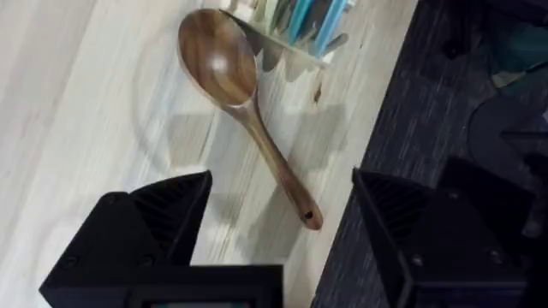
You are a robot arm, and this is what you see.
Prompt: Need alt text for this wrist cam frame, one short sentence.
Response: A brown wooden spoon lies on a pale wooden surface below a robot gripper's view.

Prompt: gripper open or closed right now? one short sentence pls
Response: The gripper is open.

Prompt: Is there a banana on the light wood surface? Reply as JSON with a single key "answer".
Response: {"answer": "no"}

Prompt: Calculate the distance from the point at (244, 102) to the point at (218, 130). Use centimeters. Roughly is fine. Number only.
Response: 4

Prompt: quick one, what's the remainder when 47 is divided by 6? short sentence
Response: The remainder is 5.

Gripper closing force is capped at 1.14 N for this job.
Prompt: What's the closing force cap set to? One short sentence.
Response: The closing force is capped at 1.14 N.

Prompt: From the camera, how far is the point at (244, 102)? Use centimeters. Roughly is fine. Number only.
Response: 32

